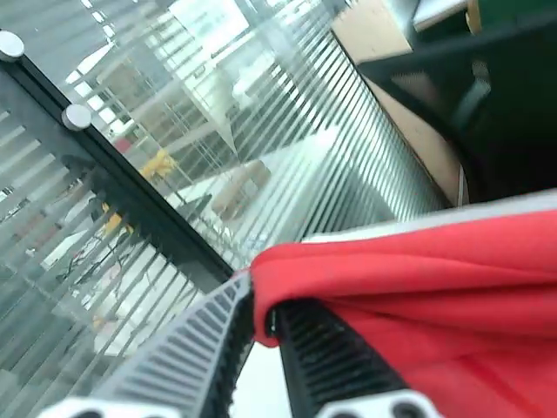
Need the closer of the spot at pixel (210,219) and the spot at pixel (294,213) to the camera.

spot at pixel (210,219)

Need the closer of the spot at pixel (412,404) and the spot at pixel (92,40) to the camera.

spot at pixel (412,404)

Need the closer of the spot at pixel (11,215) and the spot at pixel (316,25) to the camera.

spot at pixel (11,215)

How far is it from the spot at pixel (294,213) over to the spot at pixel (482,151)? Answer in inches. Number only.

16.2

what's the real distance the spot at pixel (11,215) to the spot at pixel (92,40)
Answer in inches. Number only.

11.5

In three-dimensional space, how far apart are the spot at pixel (316,25) and the spot at pixel (412,404)? Answer in inches. Number only.

46.5

Quick one: depth of the spot at pixel (482,151)? Answer in inches. Number only.

30.8

